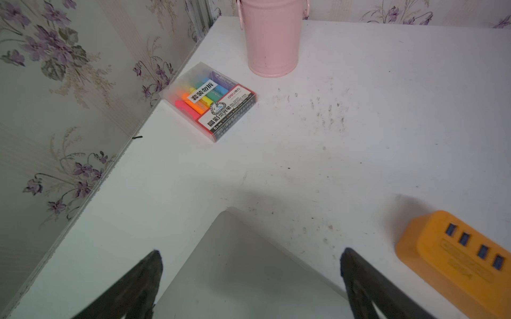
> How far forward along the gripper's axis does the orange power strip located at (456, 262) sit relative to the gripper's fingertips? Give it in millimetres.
27 mm.
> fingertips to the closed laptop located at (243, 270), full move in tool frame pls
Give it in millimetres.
11 mm to the left; 88 mm down; 50 mm forward.
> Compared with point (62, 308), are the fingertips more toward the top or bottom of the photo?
Top.
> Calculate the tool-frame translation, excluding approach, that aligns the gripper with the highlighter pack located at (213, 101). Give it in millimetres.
66 mm to the left; 33 mm up.
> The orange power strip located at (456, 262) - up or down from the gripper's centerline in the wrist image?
Down.
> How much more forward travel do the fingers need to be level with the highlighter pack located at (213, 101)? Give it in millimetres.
237 mm.
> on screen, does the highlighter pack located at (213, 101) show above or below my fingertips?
Above.
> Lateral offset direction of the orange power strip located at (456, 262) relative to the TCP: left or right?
Right.
